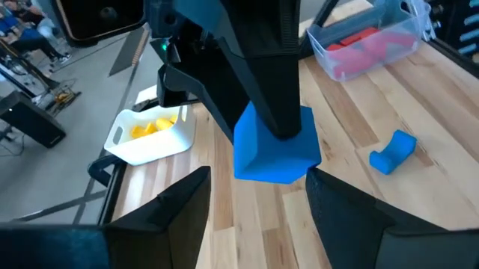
Horizontally speaking, is the block seen at (388, 159) right of the tool tip? Answer yes or no.
yes
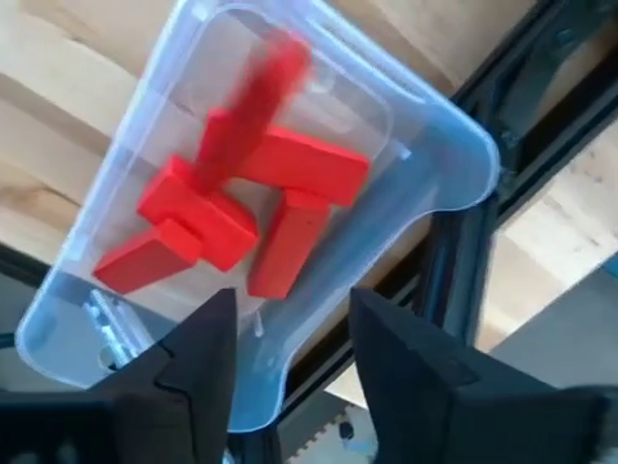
Horizontally speaking, is the red bar block seen at (214, 217) right of the tool tip? Answer yes or no.
no
